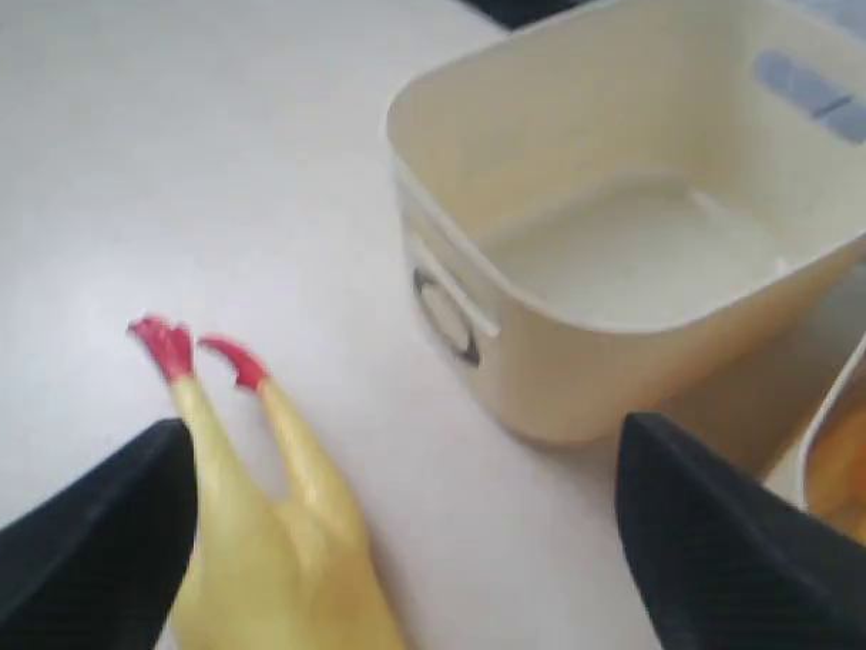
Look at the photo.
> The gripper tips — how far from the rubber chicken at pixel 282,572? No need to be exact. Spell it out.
Seventeen centimetres.
